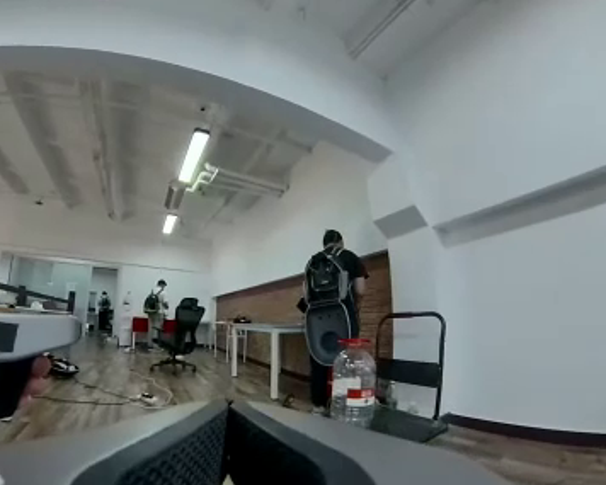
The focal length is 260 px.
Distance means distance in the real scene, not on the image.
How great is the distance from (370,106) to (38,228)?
1021.65 inches

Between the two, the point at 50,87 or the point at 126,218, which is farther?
the point at 126,218

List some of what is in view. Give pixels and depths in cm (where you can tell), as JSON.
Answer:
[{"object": "office chair", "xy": [182, 330], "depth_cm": 1188.9}, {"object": "water bottle", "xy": [351, 378]}]

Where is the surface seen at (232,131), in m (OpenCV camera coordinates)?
(-3.261, -5.577, 12.119)

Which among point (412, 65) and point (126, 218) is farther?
point (126, 218)

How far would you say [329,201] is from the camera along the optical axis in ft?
39.515

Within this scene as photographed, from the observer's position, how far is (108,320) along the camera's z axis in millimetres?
18223

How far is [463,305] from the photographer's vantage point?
22.924ft

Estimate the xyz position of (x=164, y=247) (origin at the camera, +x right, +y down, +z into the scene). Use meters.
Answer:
(-12.838, 0.263, 21.697)

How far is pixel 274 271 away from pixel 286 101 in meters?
10.393

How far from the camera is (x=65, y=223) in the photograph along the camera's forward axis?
16.612 meters

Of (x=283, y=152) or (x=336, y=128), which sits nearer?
(x=336, y=128)

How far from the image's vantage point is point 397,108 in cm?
897.1

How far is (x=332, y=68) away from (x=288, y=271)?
9.589 m

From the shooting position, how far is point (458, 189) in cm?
714.4

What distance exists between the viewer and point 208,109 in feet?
35.600

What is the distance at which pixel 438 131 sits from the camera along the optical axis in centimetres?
772.8

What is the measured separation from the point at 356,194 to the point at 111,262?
2075.1cm
